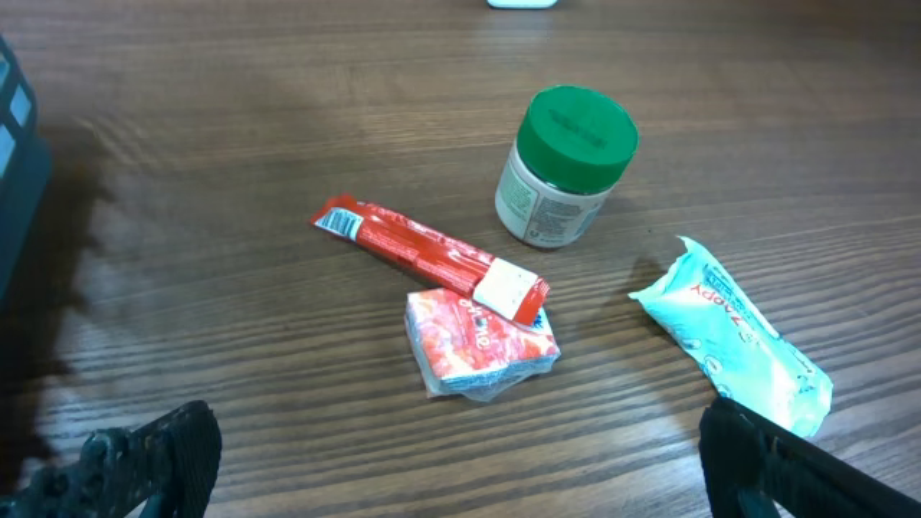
Question: From the end effector's own viewpoint, up or down to point at the green-lidded jar at pixel (577, 141)?
Answer: Up.

Question: Report fingertip-to-pale teal pouch at pixel (753, 364) range.
Answer: 24.6 cm.

Question: After going 7.5 cm forward, am I still short of the green-lidded jar at pixel (577, 141)? (yes/no)
Answer: Yes.

